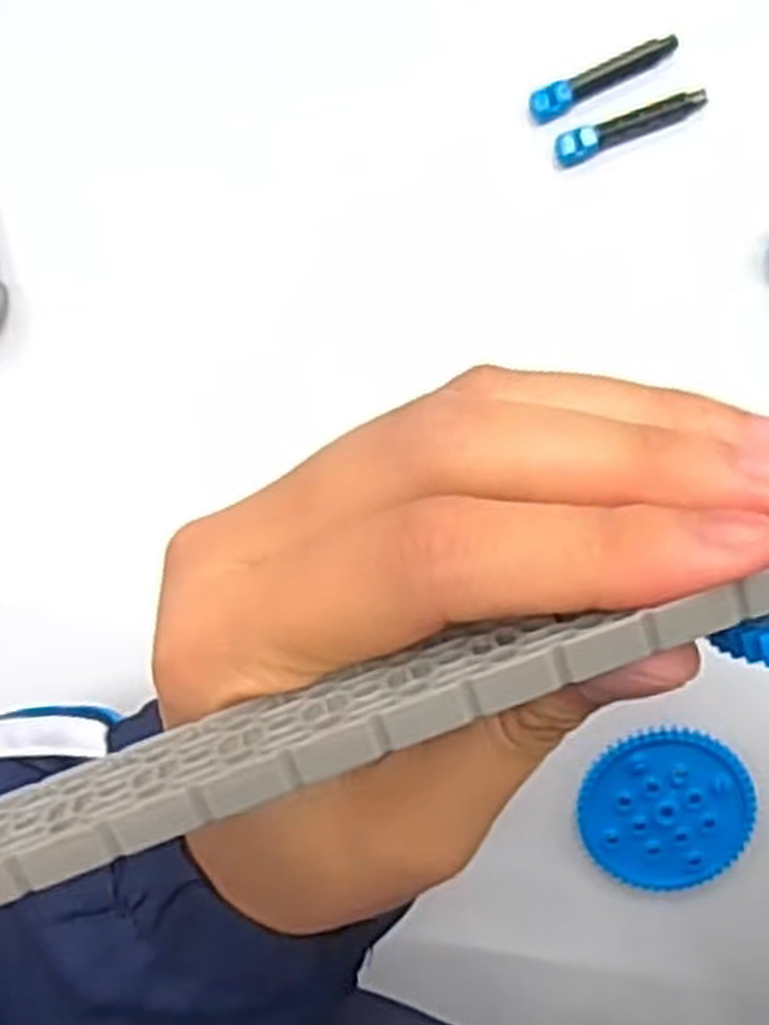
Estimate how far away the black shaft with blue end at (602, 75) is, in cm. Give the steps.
Opposite edges: (528, 114), (677, 40)
True size: about 4.6 cm
Apparent size = sqrt((677 - 528)^2 + (114 - 40)^2) = 166 px
Focal length: about 1140 px
Depth = focal length * true size / apparent size = 1140 * 4.6 / 166 = 31.6 cm
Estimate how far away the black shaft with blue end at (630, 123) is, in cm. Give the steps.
Opposite edges: (553, 156), (706, 91)
True size: about 4.6 cm
Apparent size = sqrt((706 - 553)^2 + (156 - 91)^2) = 166 px
Depth = focal length * true size / apparent size = 1140 * 4.6 / 166 = 31.6 cm
